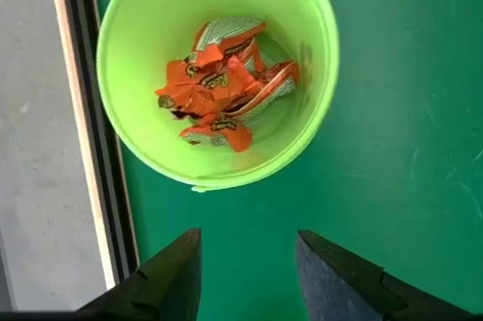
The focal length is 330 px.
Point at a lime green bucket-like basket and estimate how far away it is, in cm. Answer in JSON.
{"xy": [148, 28], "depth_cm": 23.5}
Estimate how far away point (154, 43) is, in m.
0.248
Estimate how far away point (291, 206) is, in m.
0.314
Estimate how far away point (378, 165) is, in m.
0.292
